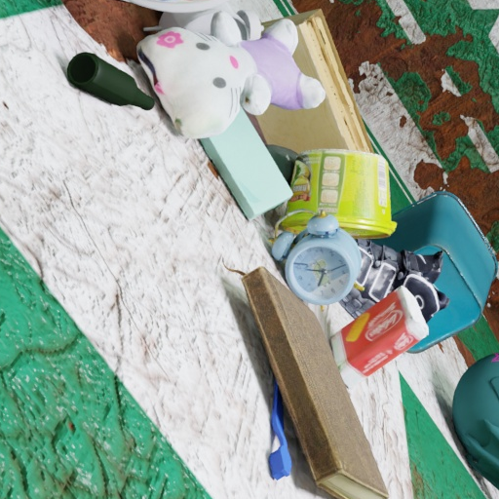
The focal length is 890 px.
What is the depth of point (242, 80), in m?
0.97
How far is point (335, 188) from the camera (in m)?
1.08
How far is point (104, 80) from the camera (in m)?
0.81
